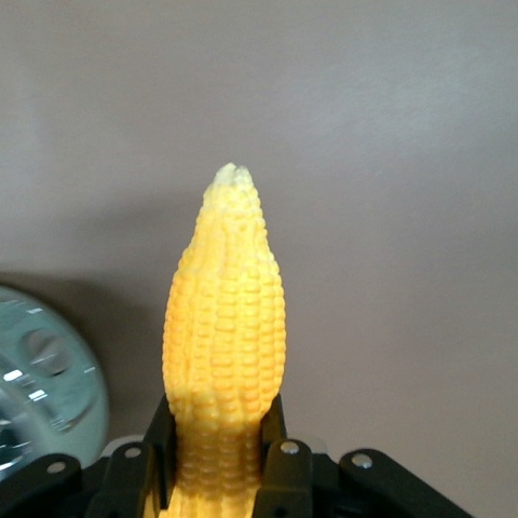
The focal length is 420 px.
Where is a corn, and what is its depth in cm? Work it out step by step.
Position in the image: (223, 331)
Opposite edges: (164, 340), (284, 341)
Size in pixels = √((284 - 164)² + (341 - 340)²) = 120 px
True size ≈ 4.0 cm
Depth = focal length × true size / size in pixels = 420 × 4.0 / 120 = 14.0 cm
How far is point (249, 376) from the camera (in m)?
0.132
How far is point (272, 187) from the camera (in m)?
0.380
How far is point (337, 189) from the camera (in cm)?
38.0
